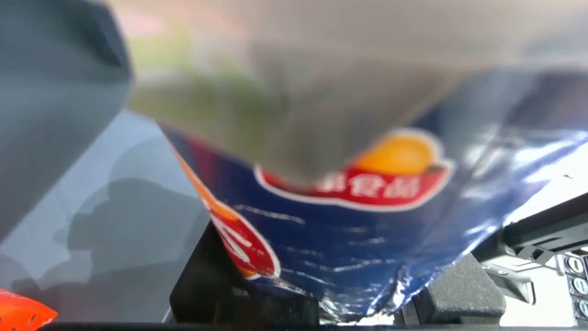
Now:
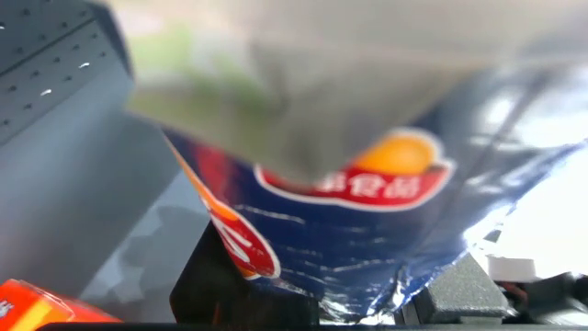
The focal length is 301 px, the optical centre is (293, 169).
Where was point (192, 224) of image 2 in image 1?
[145, 199]
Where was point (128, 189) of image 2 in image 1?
[63, 161]
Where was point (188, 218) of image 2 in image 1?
[140, 192]
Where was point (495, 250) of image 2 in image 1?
hidden
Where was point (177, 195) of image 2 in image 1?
[125, 166]
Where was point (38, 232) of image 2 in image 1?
out of view
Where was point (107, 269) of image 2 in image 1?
[41, 255]
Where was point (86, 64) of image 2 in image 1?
out of view
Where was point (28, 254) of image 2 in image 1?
out of view
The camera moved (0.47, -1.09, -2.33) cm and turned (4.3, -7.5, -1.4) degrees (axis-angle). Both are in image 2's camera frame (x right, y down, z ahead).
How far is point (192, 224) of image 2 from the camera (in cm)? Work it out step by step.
Same point in image 1: (145, 199)
Lens distortion: small
With the camera's turn undone = (145, 199) rotated by (-4.3, 7.5, 1.4) degrees = (189, 217)
Disparity in y = 217 − 224 = -7 px, too small to triangulate
Depth ≈ 27.5 cm
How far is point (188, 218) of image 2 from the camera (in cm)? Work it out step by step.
Same point in image 1: (140, 192)
Lens distortion: small
With the camera's turn undone = (140, 192) rotated by (-4.3, 7.5, 1.4) degrees = (185, 210)
Disparity in y = 210 − 218 = -8 px, too small to triangulate
Depth ≈ 27.8 cm
